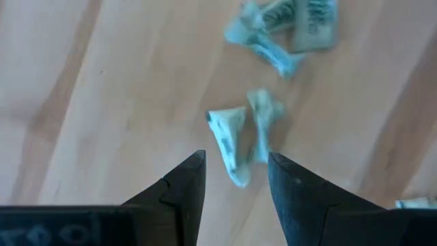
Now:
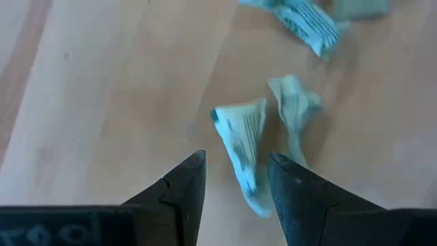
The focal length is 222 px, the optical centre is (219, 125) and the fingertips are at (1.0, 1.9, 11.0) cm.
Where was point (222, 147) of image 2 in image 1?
[213, 139]
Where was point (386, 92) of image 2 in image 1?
[332, 102]
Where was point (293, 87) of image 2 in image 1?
[264, 99]
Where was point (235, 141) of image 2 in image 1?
[222, 135]
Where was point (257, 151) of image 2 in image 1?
[238, 142]
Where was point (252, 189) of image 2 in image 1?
[233, 168]
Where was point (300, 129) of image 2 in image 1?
[267, 127]
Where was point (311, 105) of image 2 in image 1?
[275, 111]
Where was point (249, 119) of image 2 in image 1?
[233, 121]
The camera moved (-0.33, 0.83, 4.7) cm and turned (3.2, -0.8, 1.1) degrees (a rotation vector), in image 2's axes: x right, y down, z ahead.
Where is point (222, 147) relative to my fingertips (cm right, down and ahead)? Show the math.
Match in image 1: (213, 139)
Lens distortion: small
Corrected for the turn = (213, 139) rotated by (-3.2, 0.8, -1.1) degrees = (216, 152)
Disparity in x = 216 - 222 = -6 px, too small to triangulate
Depth: about 11.8 cm
Right of the camera = (x - centre x) * depth / focal length = (222 - 219) * 11.8 / 222 = 0.2 cm
Down from the camera = (y - centre y) * depth / focal length = (147 - 125) * 11.8 / 222 = 1.2 cm
From the fingertips = (right, down, depth) - fingertips = (0.2, 1.2, 11.8) - (1.0, 1.9, 11.0) = (-0.8, -0.7, 0.8) cm
If I closed now, would that point be between the fingertips? maybe
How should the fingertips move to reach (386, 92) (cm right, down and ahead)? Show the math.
Match in image 1: (332, 102)
Lens distortion: small
Corrected for the turn = (332, 102) rotated by (-3.2, 0.8, -1.1) degrees = (335, 112)
Disparity in x = 335 - 386 = -51 px
Pixels from centre = 335 - 219 = 116 px
Depth = (focal length * move right - pixels from centre * move ahead) / disparity = (222 * (-0.33) - 116 * 4.7) / (-51) = (-73.26 - 545.2) / (-51) = -618.46 / (-51) = 12.1 cm
Right of the camera = (x - centre x) * depth / focal length = (386 - 219) * 12.1 / 222 = 9.1 cm
Down from the camera = (y - centre y) * depth / focal length = (92 - 125) * 12.1 / 222 = -1.8 cm
From the fingertips = (right, down, depth) - fingertips = (9.1, -1.8, 12.1) - (1.0, 1.9, 11.0) = (8.1, -3.7, 1.1) cm
If I closed now, would that point be between the fingertips? no
